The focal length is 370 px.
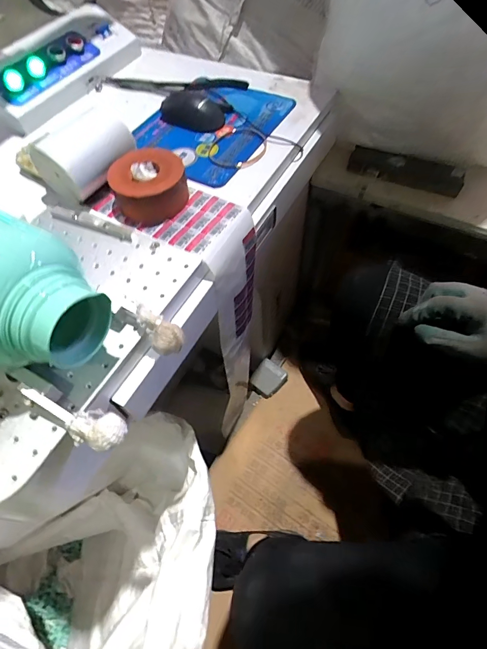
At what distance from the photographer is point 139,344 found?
0.40m

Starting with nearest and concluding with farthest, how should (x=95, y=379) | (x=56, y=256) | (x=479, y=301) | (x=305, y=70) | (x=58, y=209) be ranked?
(x=56, y=256) → (x=95, y=379) → (x=479, y=301) → (x=58, y=209) → (x=305, y=70)

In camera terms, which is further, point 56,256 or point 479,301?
point 479,301

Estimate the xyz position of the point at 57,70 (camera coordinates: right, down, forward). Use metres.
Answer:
(-0.327, -0.447, 0.648)

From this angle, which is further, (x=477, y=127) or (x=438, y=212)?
(x=438, y=212)

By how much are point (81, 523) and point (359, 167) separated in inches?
36.02

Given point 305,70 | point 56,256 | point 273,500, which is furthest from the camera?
point 305,70

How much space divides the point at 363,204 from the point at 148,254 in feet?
1.55

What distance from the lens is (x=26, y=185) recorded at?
549 millimetres

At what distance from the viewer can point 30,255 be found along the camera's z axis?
0.31m

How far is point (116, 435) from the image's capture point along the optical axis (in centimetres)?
32.7

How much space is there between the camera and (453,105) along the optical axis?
1.893 feet

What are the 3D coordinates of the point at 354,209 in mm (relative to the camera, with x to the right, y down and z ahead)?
(225, -234, 749)

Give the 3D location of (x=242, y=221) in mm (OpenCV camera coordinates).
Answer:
(-1, -140, 500)

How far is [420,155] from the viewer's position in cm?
69.6

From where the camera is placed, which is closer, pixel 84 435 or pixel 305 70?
pixel 84 435

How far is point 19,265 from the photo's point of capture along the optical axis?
0.30m

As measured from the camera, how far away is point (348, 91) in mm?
703

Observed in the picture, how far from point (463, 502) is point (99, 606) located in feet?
2.35

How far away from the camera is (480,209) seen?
0.67 metres

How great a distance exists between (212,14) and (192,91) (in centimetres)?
51.1

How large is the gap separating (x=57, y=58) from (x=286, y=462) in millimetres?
920

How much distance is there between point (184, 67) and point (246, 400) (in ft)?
2.52
